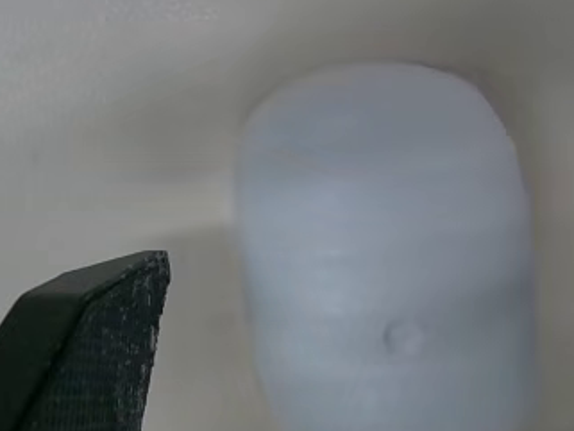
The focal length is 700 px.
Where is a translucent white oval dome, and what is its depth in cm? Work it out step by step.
Pixel: (383, 202)
Opposite edges: (246, 282), (530, 269)
Span in pixels = √((530 - 246)² + (282 - 269)²) = 284 px
Physical span ≈ 3.9 cm
Distance = focal length × physical span / span in pixels = 700 × 3.9 / 284 = 9.6 cm
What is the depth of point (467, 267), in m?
0.09
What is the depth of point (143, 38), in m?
0.10
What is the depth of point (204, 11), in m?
0.10
